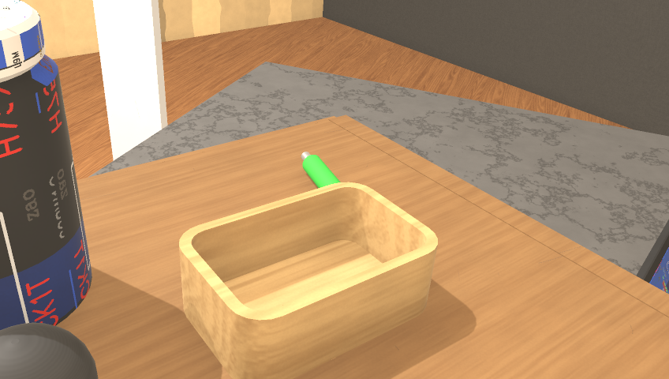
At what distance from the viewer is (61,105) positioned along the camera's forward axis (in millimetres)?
210

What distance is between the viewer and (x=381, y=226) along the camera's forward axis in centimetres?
27.3

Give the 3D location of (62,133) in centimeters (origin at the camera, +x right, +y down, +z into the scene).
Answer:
(-9.5, -1.9, 21.2)

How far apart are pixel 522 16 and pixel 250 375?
3.164 meters

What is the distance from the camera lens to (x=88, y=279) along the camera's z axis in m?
0.245

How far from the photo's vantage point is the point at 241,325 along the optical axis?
203 millimetres

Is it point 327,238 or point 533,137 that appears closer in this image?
point 327,238

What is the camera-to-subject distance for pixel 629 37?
271.3 centimetres

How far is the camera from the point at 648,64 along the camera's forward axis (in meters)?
2.686

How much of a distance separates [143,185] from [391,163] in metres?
0.147

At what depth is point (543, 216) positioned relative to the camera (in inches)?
35.53

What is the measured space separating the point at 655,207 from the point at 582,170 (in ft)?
0.445

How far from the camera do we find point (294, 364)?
0.218m

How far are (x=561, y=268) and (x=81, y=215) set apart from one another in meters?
0.216

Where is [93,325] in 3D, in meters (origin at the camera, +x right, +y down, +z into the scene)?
(-0.094, 0.053, 0.237)

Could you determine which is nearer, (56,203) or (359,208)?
(56,203)

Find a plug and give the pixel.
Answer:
[318,170]
